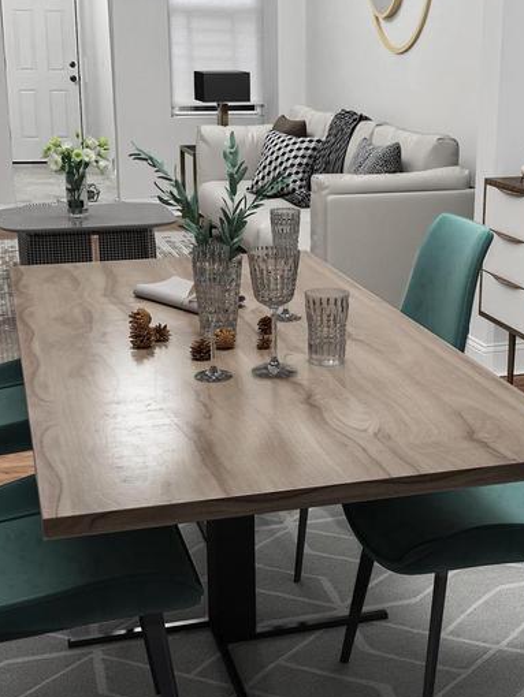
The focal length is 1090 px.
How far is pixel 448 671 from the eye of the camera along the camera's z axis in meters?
2.45

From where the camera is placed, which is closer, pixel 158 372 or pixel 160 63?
pixel 158 372

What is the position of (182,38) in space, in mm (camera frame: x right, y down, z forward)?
(-618, -2441, 8637)

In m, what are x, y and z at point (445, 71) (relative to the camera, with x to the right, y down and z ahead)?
(0.93, -1.41, 5.49)

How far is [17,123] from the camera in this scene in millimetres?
11140

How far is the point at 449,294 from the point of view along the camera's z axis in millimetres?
2801

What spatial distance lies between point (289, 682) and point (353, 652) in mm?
197

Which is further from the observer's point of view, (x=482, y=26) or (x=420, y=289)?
(x=482, y=26)

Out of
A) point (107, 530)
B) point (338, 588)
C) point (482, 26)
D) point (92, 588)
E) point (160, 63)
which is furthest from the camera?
point (160, 63)

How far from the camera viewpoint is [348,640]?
245cm

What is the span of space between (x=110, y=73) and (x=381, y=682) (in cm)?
747

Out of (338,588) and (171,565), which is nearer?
(171,565)

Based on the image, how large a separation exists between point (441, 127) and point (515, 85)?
47.2 inches

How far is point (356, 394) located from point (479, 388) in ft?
0.79

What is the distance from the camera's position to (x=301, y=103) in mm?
8296

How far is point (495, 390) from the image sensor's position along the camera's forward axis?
2054 millimetres

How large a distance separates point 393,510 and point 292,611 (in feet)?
2.14

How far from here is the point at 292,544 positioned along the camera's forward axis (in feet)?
10.2

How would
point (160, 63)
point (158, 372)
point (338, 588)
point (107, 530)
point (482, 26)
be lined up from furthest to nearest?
point (160, 63) > point (482, 26) > point (338, 588) > point (158, 372) > point (107, 530)

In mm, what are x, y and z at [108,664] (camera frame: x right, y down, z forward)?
(-348, 724, 2514)

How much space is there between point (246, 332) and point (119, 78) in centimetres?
642

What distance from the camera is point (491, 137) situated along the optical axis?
4473 millimetres

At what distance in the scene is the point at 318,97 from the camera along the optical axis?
313 inches
